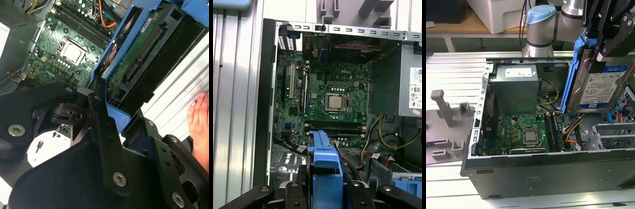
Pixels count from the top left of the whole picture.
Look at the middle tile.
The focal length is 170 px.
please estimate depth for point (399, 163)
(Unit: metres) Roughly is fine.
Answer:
0.40 m
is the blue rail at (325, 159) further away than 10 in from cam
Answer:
no
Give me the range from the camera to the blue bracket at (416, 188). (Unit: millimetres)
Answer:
314 mm
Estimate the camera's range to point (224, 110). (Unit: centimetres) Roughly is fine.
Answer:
45 cm
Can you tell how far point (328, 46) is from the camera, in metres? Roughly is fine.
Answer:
0.37 m
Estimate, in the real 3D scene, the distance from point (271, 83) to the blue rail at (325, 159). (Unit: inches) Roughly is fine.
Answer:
8 in
